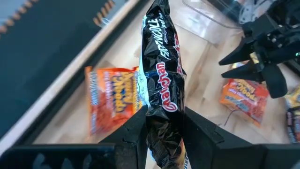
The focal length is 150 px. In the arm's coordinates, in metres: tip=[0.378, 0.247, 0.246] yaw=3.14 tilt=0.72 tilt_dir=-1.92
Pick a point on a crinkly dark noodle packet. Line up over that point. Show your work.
Crinkly dark noodle packet: at (161, 89)
Going straight down, the gripper lands at: (165, 112)
Gap right in the image ≈ -0.009 m
Gap up in the image ≈ 0.012 m
Image right, in the arm's axes = (cos(yaw), sin(yaw)) = (cos(3.14), sin(3.14)) = (-1.000, 0.002)
Image up, in the arm's axes = (-sin(yaw), cos(yaw)) = (-0.002, -1.000)
Move = gap right × image right + gap up × image up = -0.009 × (-1.000, 0.002) + 0.012 × (-0.002, -1.000) = (0.009, -0.012) m
Target = tip + move = (0.378, 0.247) + (0.009, -0.012) = (0.387, 0.235) m
Length of the move = √(0.009² + (-0.012)²) = 0.015 m
Already lined up (within 0.02 m)? 0.015 < 0.02, so yes
